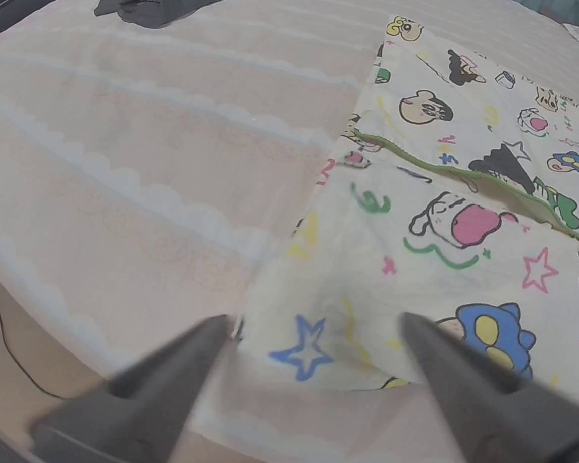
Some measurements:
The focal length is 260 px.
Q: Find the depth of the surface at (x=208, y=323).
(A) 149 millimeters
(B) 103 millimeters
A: B
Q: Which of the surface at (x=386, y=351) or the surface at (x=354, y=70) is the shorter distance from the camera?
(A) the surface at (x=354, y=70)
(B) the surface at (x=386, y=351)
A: B
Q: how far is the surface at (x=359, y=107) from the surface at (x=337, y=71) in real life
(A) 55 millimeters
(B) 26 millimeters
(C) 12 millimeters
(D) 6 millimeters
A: A
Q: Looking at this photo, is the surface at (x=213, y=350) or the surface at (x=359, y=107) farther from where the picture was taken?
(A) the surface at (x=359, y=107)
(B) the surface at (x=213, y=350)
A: A
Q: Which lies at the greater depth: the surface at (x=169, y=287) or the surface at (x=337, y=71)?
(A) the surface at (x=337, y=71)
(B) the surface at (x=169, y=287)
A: A
